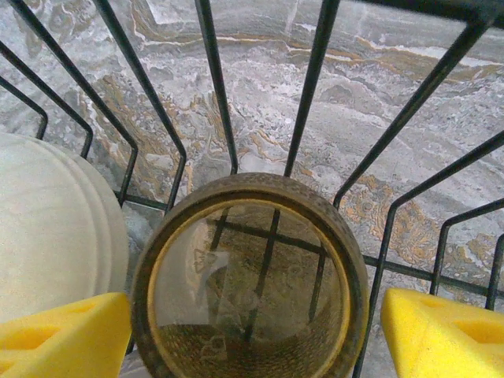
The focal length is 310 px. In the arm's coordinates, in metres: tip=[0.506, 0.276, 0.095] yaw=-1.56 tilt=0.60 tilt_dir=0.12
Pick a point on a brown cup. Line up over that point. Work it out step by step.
Brown cup: at (250, 267)
Spot straight below the gripper: (265, 276)
Gap right in the picture ~ -0.008 m
Gap up in the picture ~ 0.005 m
Picture right, in the arm's axes = (cos(yaw), sin(yaw)) = (cos(-1.56), sin(-1.56)) = (0.011, -1.000)
Picture up, in the arm's axes = (-sin(yaw), cos(yaw)) = (1.000, 0.011)
Move = gap right * picture right + gap up * picture up = -0.008 * (0.011, -1.000) + 0.005 * (1.000, 0.011) = (0.005, 0.008) m
Target = tip + move = (0.506, 0.276) + (0.005, 0.008) = (0.511, 0.284) m
Length of the move = sqrt(0.005**2 + 0.008**2) = 0.009 m
Lined up before the move (within 0.02 m)? 0.009 < 0.02, so yes
